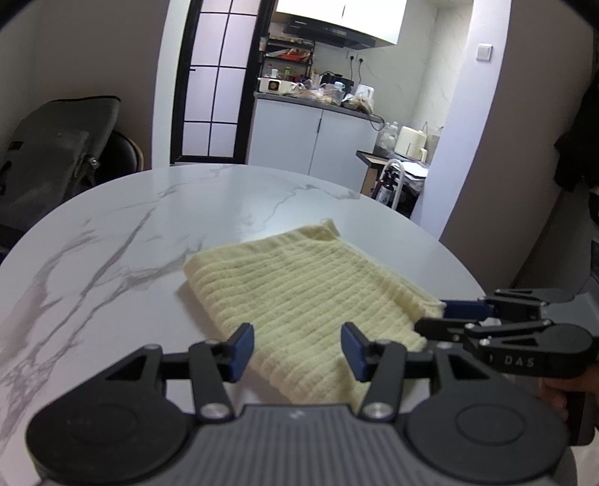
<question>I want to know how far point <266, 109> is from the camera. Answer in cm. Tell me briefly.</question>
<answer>From where the picture was taken, point <266, 109> is about 173 centimeters away.</answer>
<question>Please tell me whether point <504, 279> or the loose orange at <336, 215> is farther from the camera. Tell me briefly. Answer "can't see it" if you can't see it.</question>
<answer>can't see it</answer>
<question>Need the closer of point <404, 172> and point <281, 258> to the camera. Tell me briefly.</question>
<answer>Comparing point <404, 172> with point <281, 258>, the nearer to the camera is point <281, 258>.</answer>
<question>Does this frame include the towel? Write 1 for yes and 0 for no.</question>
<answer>1</answer>
